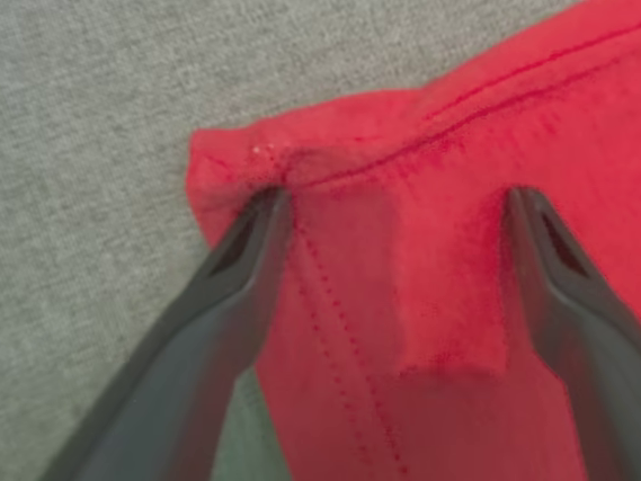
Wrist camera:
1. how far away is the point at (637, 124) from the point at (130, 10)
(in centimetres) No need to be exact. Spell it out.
Nine centimetres.
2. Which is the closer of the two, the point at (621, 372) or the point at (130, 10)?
The point at (621, 372).
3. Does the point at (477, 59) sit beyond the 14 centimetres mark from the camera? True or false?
False.
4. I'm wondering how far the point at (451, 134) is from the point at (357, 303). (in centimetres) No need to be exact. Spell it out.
Three centimetres.
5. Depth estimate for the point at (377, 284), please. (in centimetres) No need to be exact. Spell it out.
Nine centimetres.
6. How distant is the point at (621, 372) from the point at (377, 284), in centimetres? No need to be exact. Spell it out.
Four centimetres.
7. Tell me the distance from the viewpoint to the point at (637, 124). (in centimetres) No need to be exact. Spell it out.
Nine centimetres.
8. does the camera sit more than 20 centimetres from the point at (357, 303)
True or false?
False.
